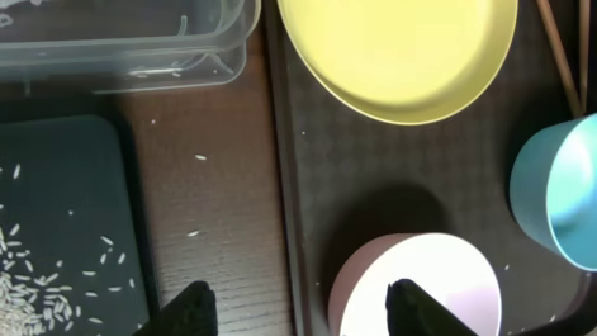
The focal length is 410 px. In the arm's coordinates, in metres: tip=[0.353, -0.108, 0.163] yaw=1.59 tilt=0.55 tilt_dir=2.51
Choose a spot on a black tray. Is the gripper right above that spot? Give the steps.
Black tray: pixel (383, 179)
Spot straight below the gripper: (201, 203)
Error right in the picture ≈ 0.127 m
Error up in the picture ≈ 0.013 m
Picture right, in the arm's axes = (cos(yaw), sin(yaw)) = (cos(1.59), sin(1.59)) = (-0.019, 1.000)
Picture up, in the arm's axes = (-sin(yaw), cos(yaw)) = (-1.000, -0.019)
Move = error right × picture right + error up × picture up = 0.127 × (-0.019, 1.000) + 0.013 × (-1.000, -0.019) = (-0.015, 0.127) m
New position = tip + move = (0.353, -0.108) + (-0.015, 0.127) = (0.338, 0.019) m
Length of the move = √((-0.015)² + 0.127²) = 0.128 m
Lined up (within 0.02 m)? 0.128 ≥ 0.02, so no
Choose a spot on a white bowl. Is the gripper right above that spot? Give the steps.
White bowl: pixel (436, 259)
Spot straight below the gripper: (201, 203)
Error right in the picture ≈ 0.157 m
Error up in the picture ≈ -0.042 m
Picture right, in the arm's axes = (cos(yaw), sin(yaw)) = (cos(1.59), sin(1.59)) = (-0.019, 1.000)
Picture up, in the arm's axes = (-sin(yaw), cos(yaw)) = (-1.000, -0.019)
Move = error right × picture right + error up × picture up = 0.157 × (-0.019, 1.000) + (-0.042) × (-1.000, -0.019) = (0.039, 0.158) m
New position = tip + move = (0.353, -0.108) + (0.039, 0.158) = (0.392, 0.050) m
Length of the move = √(0.039² + 0.158²) = 0.163 m
Lined up (within 0.02 m)? 0.163 ≥ 0.02, so no
